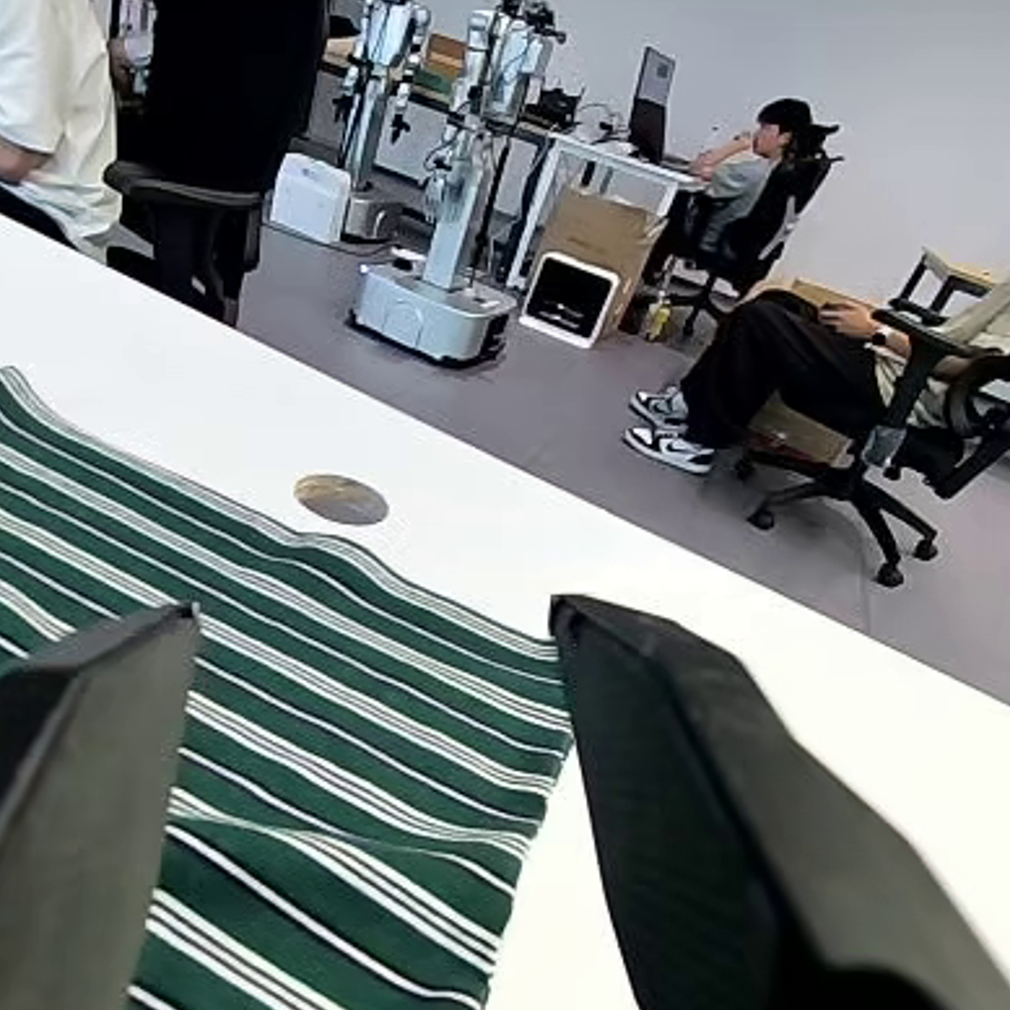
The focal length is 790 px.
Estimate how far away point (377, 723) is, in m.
0.282
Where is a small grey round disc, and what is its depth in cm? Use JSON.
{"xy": [344, 502], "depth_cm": 39.3}
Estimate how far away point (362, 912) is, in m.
0.215
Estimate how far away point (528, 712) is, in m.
0.307
